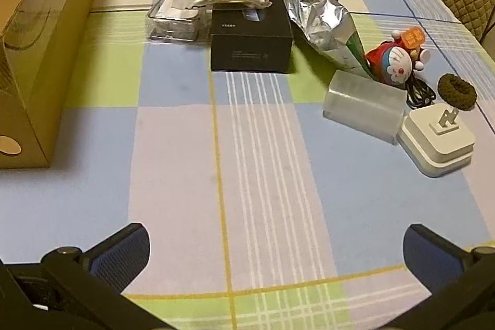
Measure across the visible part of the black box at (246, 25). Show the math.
Actual size ≈ 8.0 cm
Edge pixels: (211, 25), (291, 27)
Apparent size = √((291 - 211)² + (27 - 25)²) = 80 px
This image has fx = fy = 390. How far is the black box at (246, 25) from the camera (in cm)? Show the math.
Distance from the camera = focal length · actual size / apparent size = 390 · 8.0 / 80 = 39.0 cm
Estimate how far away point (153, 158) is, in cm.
30.5
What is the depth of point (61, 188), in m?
0.270
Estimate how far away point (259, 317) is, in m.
0.234
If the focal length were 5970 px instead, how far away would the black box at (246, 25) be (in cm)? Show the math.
Distance from the camera = focal length · actual size / apparent size = 5970 · 8.0 / 80 = 597.0 cm
